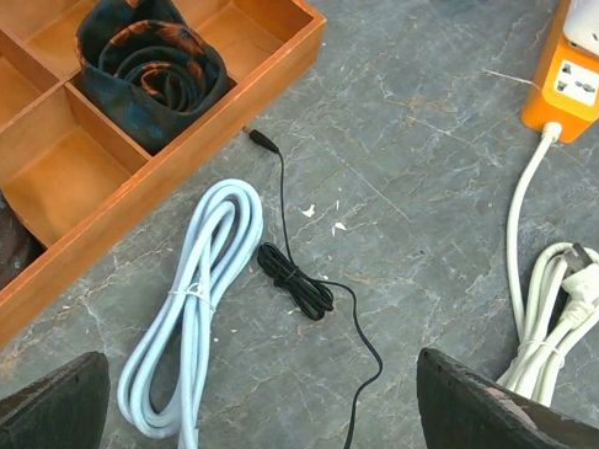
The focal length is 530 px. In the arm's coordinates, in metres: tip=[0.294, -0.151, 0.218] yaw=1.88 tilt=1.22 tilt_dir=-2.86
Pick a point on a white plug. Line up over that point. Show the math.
White plug: pixel (598, 25)
Where the gripper would land: (236, 430)
Gap right in the picture ≈ 0.270 m
Gap up in the picture ≈ 0.296 m
Picture right, in the arm's axes = (cos(yaw), sin(yaw)) = (cos(1.88), sin(1.88)) = (-0.304, 0.953)
Picture up, in the arm's axes = (-sin(yaw), cos(yaw)) = (-0.953, -0.304)
Move = gap right * picture right + gap up * picture up = 0.270 * (-0.304, 0.953) + 0.296 * (-0.953, -0.304) = (-0.364, 0.167) m
Goal = tip + move = (0.294, -0.151) + (-0.364, 0.167) = (-0.070, 0.016) m
Distance to move = sqrt((-0.364)^2 + 0.167^2) = 0.400 m
Lined up already (within 0.02 m)? 0.400 >= 0.02, so no
